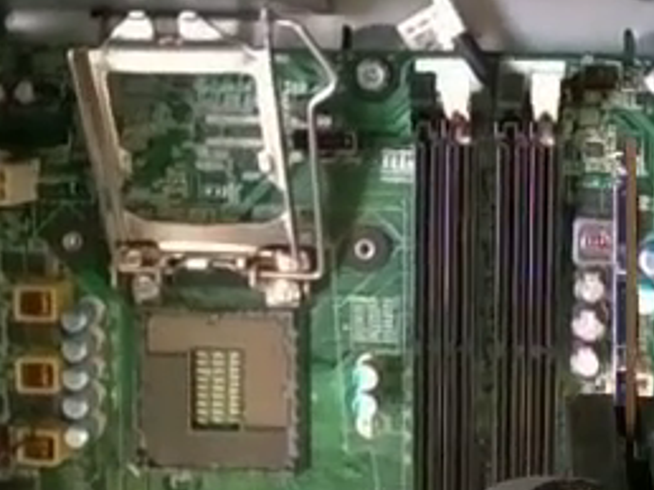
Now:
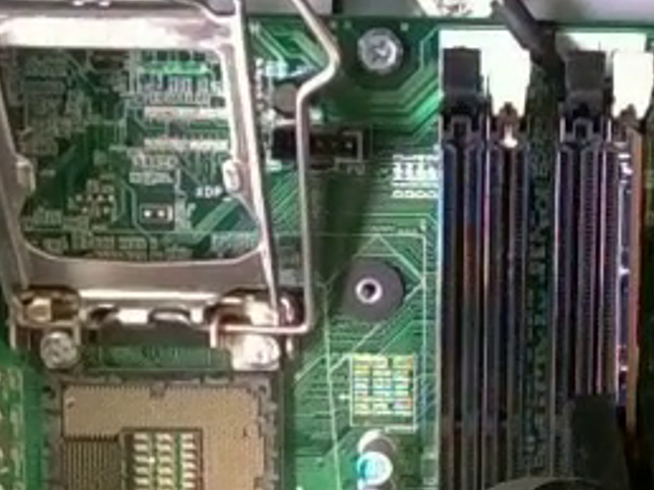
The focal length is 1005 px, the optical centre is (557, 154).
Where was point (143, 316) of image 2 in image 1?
[203, 264]
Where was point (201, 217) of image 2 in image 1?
[246, 194]
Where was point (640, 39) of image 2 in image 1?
[561, 65]
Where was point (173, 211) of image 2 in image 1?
[226, 190]
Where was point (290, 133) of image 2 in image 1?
[305, 133]
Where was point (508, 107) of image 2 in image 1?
[457, 114]
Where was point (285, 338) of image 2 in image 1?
[303, 283]
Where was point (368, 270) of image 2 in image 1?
[364, 234]
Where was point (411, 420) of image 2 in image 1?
[395, 346]
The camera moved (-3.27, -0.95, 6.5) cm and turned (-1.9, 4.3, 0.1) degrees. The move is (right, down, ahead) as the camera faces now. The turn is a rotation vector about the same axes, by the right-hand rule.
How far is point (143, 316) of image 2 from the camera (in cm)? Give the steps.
Match in image 1: (203, 264)
Lens distortion: small
With the camera's turn undone = (203, 264) rotated by (1.9, -4.3, -0.1) degrees = (117, 234)
Disparity in y = 234 - 316 = -82 px
Pixels from centre = 234 - 154 = 80 px
Depth = (focal length × move down - pixels from centre × move ahead) / disparity = (1005 × (-0.95) - 80 × 6.5) / (-82) = (-954.75 - 520) / (-82) = -1474.75 / (-82) = 18.0 cm
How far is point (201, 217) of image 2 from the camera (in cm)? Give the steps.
Match in image 1: (246, 194)
Lens distortion: small
With the camera's turn undone = (246, 194) rotated by (1.9, -4.3, -0.1) degrees = (162, 162)
Disparity in y = 162 - 217 = -55 px
Pixels from centre = 162 - 154 = 8 px
Depth = (focal length × move down - pixels from centre × move ahead) / disparity = (1005 × (-0.95) - 8 × 6.5) / (-55) = (-954.75 - 52) / (-55) = -1006.75 / (-55) = 18.3 cm
